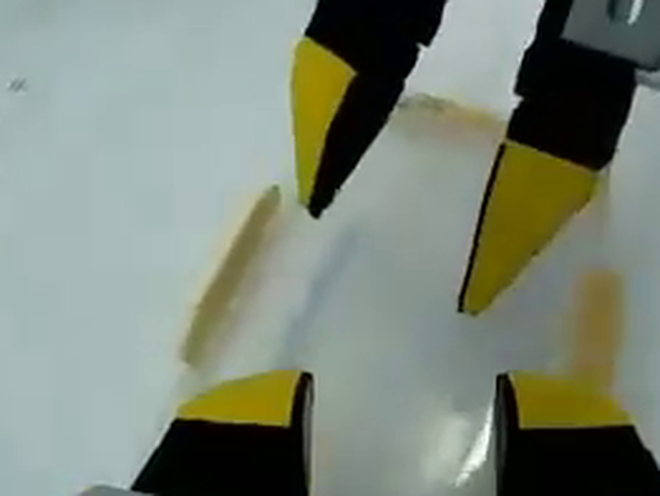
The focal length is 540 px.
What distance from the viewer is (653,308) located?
0.655 feet

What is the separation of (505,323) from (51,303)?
0.23 metres

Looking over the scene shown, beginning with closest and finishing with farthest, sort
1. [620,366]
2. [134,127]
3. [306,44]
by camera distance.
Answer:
[306,44]
[620,366]
[134,127]

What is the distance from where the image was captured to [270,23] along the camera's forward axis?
0.34 meters

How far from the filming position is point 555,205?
101 mm

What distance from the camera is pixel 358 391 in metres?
0.21

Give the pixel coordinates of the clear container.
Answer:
(411, 361)

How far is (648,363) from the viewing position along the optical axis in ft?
0.62

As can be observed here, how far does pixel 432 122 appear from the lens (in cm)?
27.2

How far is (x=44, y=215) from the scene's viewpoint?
0.974 ft

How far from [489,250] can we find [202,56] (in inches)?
11.20

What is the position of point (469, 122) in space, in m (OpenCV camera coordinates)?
(0.072, -0.065, 0.265)

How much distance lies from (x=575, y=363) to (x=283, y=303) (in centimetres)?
12.7

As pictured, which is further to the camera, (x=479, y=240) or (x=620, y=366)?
(x=620, y=366)

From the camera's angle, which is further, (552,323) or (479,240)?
(552,323)

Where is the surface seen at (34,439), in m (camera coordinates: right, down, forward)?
(-0.150, 0.104, 0.229)

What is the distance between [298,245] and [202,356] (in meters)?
0.07

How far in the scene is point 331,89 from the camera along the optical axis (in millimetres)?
130
